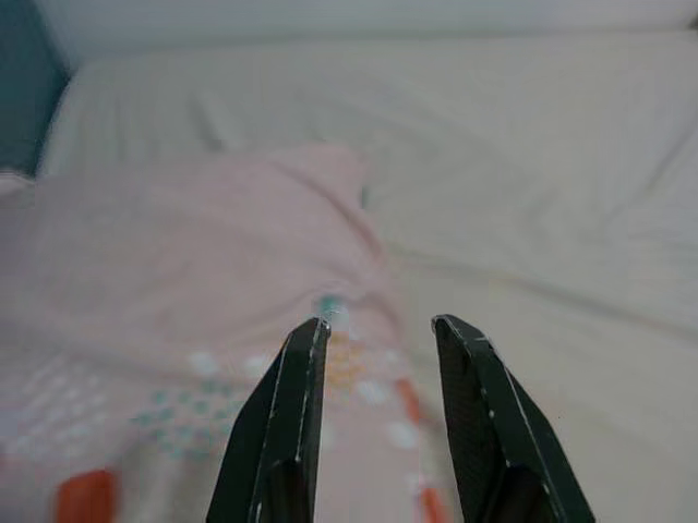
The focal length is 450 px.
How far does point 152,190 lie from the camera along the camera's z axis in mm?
354

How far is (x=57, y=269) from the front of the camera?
298 millimetres

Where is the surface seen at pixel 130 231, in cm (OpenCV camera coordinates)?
(-16.3, -2.2, 32.5)

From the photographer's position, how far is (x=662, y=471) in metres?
0.371

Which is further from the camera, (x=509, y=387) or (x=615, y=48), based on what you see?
(x=615, y=48)

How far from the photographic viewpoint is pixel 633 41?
0.872 metres

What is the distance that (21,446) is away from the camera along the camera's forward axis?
0.228 meters

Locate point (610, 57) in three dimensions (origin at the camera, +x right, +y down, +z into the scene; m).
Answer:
(0.484, -0.386, 0.833)

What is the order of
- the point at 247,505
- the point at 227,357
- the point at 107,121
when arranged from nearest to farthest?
the point at 247,505
the point at 227,357
the point at 107,121

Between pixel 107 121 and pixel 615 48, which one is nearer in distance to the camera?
pixel 107 121

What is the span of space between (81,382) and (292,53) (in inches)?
26.66

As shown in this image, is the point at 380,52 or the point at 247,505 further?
the point at 380,52

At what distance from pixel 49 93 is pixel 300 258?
0.546 m

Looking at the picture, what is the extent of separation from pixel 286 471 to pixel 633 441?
424 millimetres

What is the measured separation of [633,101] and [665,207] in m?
0.295

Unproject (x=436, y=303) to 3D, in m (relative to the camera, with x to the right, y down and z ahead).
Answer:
(0.086, 0.043, 0.457)

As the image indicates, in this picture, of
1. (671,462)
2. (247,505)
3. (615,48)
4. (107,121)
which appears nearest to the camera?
(247,505)

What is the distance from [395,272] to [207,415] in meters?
0.270

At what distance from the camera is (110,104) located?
0.619m

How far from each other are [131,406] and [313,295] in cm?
13.3

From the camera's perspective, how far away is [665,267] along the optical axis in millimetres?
507

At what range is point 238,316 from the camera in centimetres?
29.3

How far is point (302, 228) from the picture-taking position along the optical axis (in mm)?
361
